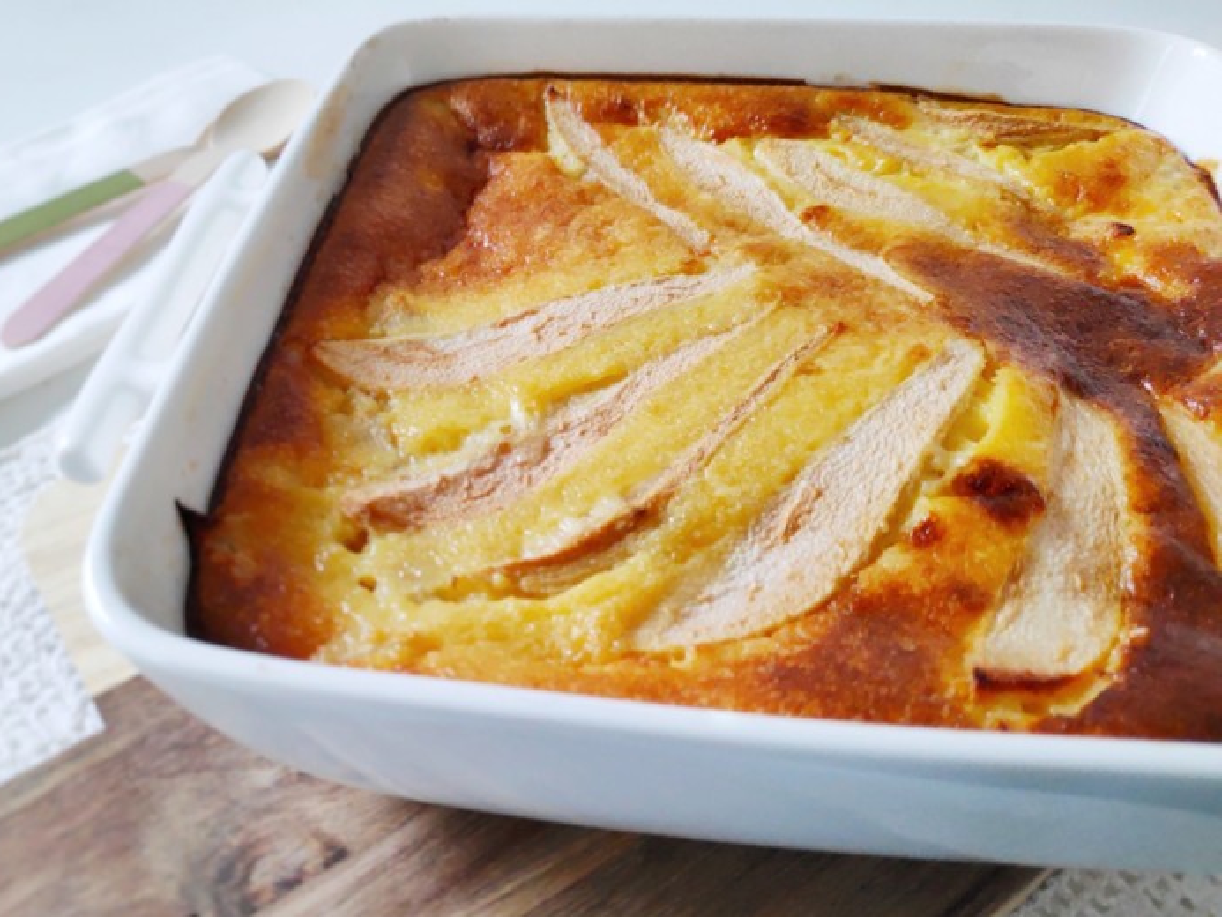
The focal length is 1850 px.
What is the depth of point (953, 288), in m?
0.375
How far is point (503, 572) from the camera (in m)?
0.327
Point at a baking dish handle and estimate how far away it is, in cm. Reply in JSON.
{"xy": [156, 325], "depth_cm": 34.8}
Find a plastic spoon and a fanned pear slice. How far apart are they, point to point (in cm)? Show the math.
Plastic spoon: at (104, 187), depth ≈ 50.2 cm
Fanned pear slice: at (512, 335), depth ≈ 36.9 cm
Difference in the image plane ≈ 12.3 cm
Depth difference = 50.2 − 36.9 = 13.3 cm
Distance = √(difference in the image plane² + depth difference²) = √(12.3² + 13.3²) = 18.1 cm
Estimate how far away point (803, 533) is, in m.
0.330
